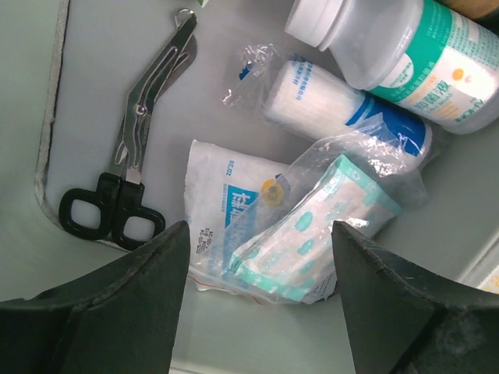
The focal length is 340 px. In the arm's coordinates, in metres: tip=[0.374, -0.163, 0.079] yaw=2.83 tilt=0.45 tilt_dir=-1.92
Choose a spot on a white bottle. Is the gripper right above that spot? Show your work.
White bottle: pixel (415, 54)
Spot straight below the gripper: (260, 190)
Gap right in the picture: about 0.062 m
Gap up in the picture: about 0.071 m
Picture right, in the arm's axes = (cos(yaw), sin(yaw)) = (cos(2.83), sin(2.83)) = (-0.952, 0.307)
Picture up, in the arm's axes = (-sin(yaw), cos(yaw)) = (-0.307, -0.952)
Move = gap right * picture right + gap up * picture up = 0.062 * (-0.952, 0.307) + 0.071 * (-0.307, -0.952) = (-0.081, -0.049) m
Goal = tip + move = (0.374, -0.163) + (-0.081, -0.049) = (0.293, -0.212) m
Length of the move = sqrt((-0.081)^2 + (-0.049)^2) = 0.095 m
Lined up (within 0.02 m)? 0.095 >= 0.02, so no
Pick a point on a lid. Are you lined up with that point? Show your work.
Lid: pixel (307, 33)
Spot straight below the gripper: (260, 190)
Gap right in the picture: about 0.020 m
Gap up in the picture: about 0.079 m
Picture right, in the arm's axes = (cos(yaw), sin(yaw)) = (cos(2.83), sin(2.83)) = (-0.952, 0.307)
Picture up, in the arm's axes = (-sin(yaw), cos(yaw)) = (-0.307, -0.952)
Move = gap right * picture right + gap up * picture up = 0.020 * (-0.952, 0.307) + 0.079 * (-0.307, -0.952) = (-0.043, -0.069) m
Goal = tip + move = (0.374, -0.163) + (-0.043, -0.069) = (0.331, -0.232) m
Length of the move = sqrt((-0.043)^2 + (-0.069)^2) = 0.081 m
Lined up (within 0.02 m)? 0.081 >= 0.02, so no
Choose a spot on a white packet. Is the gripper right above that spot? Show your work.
White packet: pixel (229, 177)
Spot straight below the gripper: (260, 190)
Gap right in the picture: about -0.016 m
Gap up in the picture: about 0.008 m
Picture right, in the arm's axes = (cos(yaw), sin(yaw)) = (cos(2.83), sin(2.83)) = (-0.952, 0.307)
Picture up, in the arm's axes = (-sin(yaw), cos(yaw)) = (-0.307, -0.952)
Move = gap right * picture right + gap up * picture up = -0.016 * (-0.952, 0.307) + 0.008 * (-0.307, -0.952) = (0.013, -0.013) m
Goal = tip + move = (0.374, -0.163) + (0.013, -0.013) = (0.387, -0.176) m
Length of the move = sqrt(0.013^2 + (-0.013)^2) = 0.018 m
Lined up (within 0.02 m)? 0.018 < 0.02, so yes
